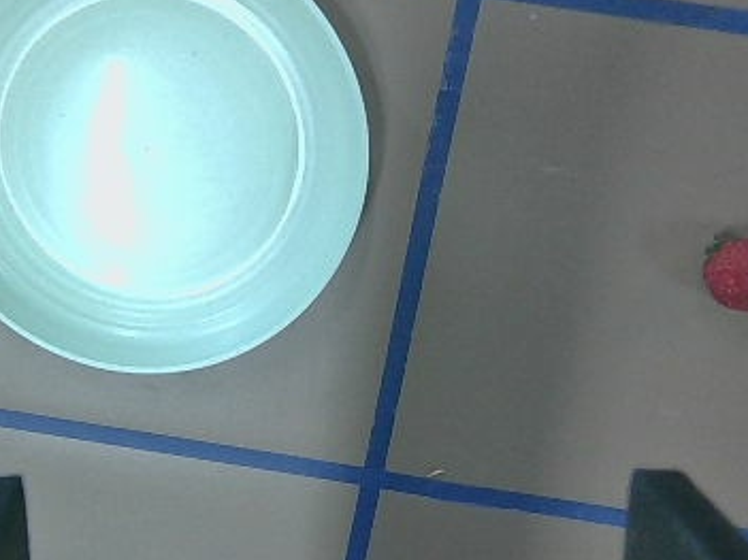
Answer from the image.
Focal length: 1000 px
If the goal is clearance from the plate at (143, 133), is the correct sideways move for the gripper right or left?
right

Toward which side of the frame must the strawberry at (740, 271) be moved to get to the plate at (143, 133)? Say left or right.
left

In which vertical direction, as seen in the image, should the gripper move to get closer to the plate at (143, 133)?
up

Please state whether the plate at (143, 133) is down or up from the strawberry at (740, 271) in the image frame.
up

